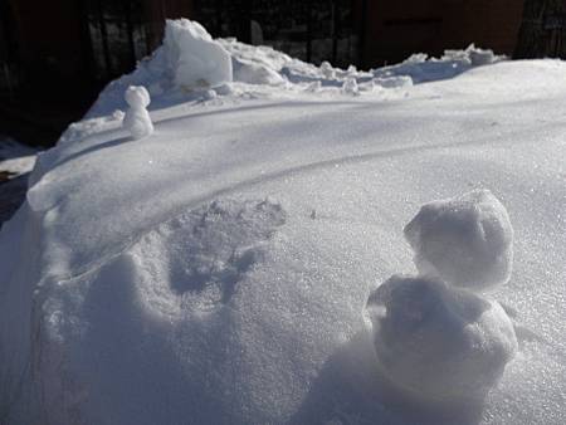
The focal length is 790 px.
For my lab report, what is the width of the snow figure at (447, 306)? [m] Roughly is fine. Just the number.
=> 0.11
Length of the snow figure at (447, 306) (longest side)? [m] Roughly is fine. Just the number.
=> 0.16
